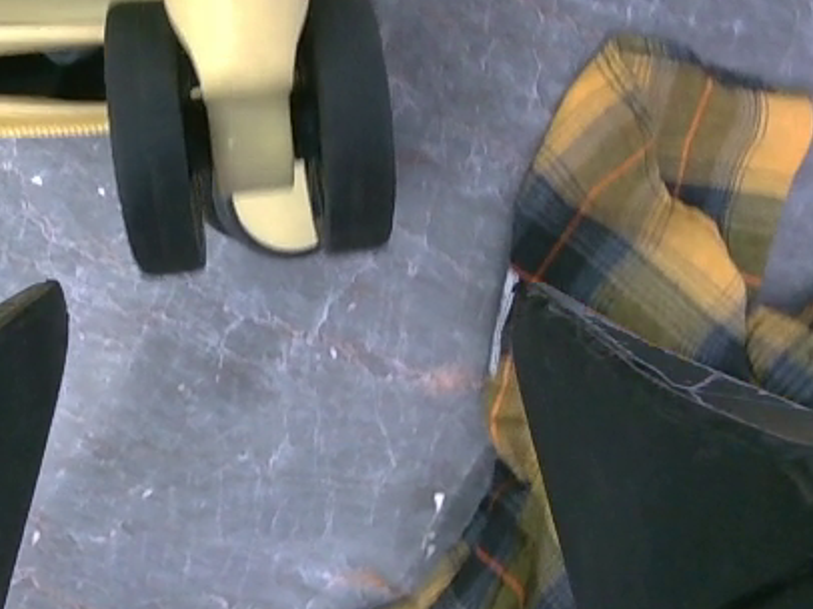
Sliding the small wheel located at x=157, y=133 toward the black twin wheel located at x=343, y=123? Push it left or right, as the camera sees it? right
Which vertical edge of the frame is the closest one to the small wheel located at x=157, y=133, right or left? left
